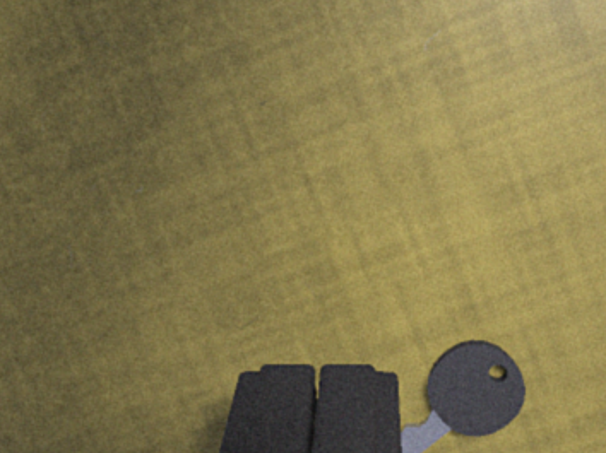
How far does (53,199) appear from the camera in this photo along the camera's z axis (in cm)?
17.3

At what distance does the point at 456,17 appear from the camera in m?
0.154

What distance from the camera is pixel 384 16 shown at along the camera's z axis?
0.512 feet

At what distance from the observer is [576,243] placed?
0.161m

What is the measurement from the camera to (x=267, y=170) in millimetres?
166

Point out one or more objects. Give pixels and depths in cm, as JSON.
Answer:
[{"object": "key", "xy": [466, 395], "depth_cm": 16.7}]

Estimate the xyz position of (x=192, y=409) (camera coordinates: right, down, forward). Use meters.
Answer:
(-0.025, 0.041, 0.179)

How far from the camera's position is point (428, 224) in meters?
0.164

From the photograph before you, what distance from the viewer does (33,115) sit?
0.170 metres

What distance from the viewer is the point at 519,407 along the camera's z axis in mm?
166

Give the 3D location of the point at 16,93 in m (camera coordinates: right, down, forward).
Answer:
(-0.062, -0.029, 0.169)
